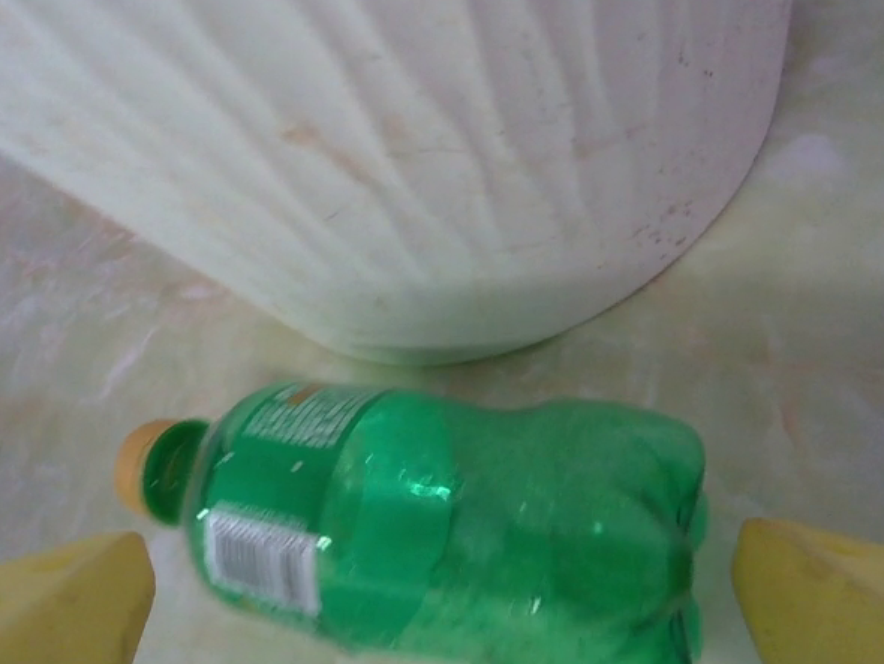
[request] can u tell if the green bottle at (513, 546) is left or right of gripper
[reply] right
